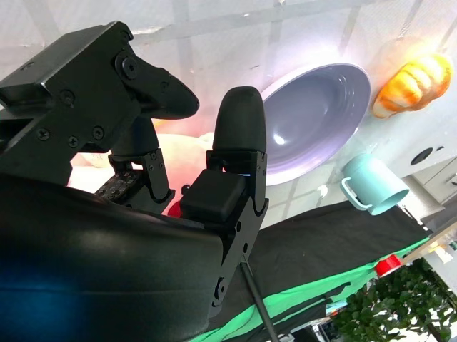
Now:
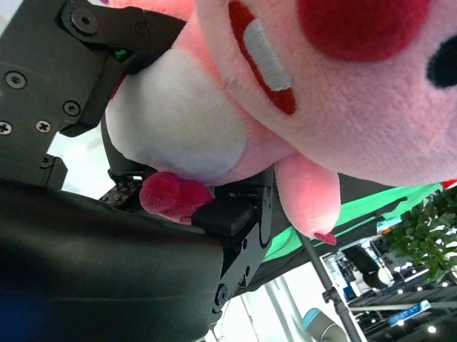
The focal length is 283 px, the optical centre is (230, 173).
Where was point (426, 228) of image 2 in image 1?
[370, 312]
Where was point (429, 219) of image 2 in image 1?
[372, 303]
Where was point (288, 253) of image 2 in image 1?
[248, 331]
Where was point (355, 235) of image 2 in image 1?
[307, 316]
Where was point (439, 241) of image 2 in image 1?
[382, 326]
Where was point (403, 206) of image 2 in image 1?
[348, 290]
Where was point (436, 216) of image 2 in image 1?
[378, 301]
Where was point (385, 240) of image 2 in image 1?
[334, 324]
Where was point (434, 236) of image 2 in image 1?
[378, 322]
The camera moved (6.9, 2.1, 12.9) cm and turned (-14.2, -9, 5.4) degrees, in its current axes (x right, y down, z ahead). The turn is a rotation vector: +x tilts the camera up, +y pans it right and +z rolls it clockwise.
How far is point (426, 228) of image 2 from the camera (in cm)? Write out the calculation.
Match in image 1: (370, 312)
Lens distortion: small
Without the rotation = (370, 312) rotated by (14.2, 9, -5.4) degrees = (425, 226)
Disparity in y = 226 - 228 = -2 px, too small to triangulate
Depth by eye: about 383.2 cm
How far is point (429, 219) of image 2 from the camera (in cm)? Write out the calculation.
Match in image 1: (372, 303)
Lens distortion: small
Without the rotation = (372, 303) rotated by (14.2, 9, -5.4) degrees = (428, 218)
Disparity in x = 428 - 429 = -1 px, too small to triangulate
Depth by eye: about 381.4 cm
